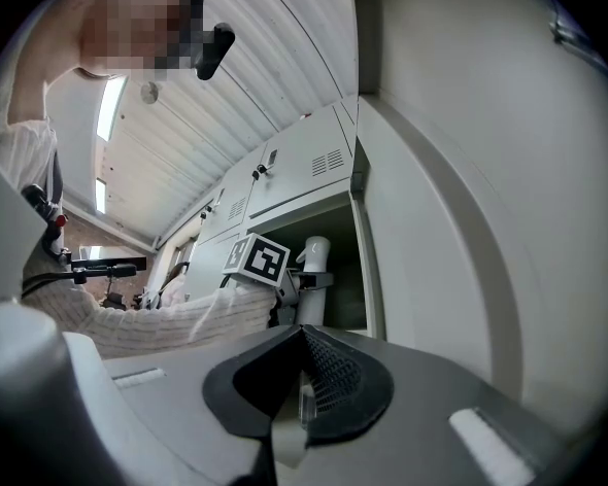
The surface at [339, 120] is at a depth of 0.37 meters.
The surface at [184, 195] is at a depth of 2.16 meters.
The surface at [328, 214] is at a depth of 0.30 meters.
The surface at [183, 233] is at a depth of 2.65 meters.
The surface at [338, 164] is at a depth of 0.29 meters.
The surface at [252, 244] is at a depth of 0.22 meters.
